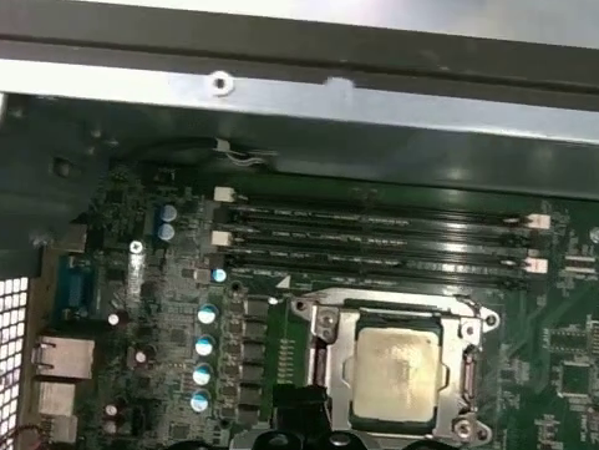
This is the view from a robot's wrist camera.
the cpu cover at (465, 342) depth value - 0.244 m
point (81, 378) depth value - 0.210 m
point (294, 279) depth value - 0.242 m
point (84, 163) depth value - 0.172 m
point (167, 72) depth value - 0.093 m
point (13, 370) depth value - 0.189 m
